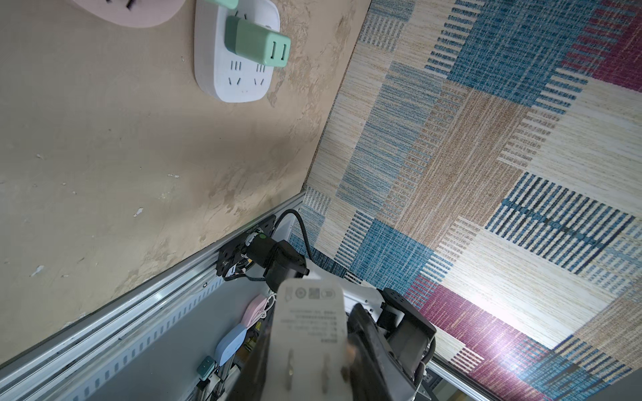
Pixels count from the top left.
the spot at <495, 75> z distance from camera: 21 in
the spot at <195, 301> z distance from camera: 17 in
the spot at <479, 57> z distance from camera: 21 in
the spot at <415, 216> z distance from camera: 26 in
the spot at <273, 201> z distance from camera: 22 in
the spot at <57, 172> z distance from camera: 7 in
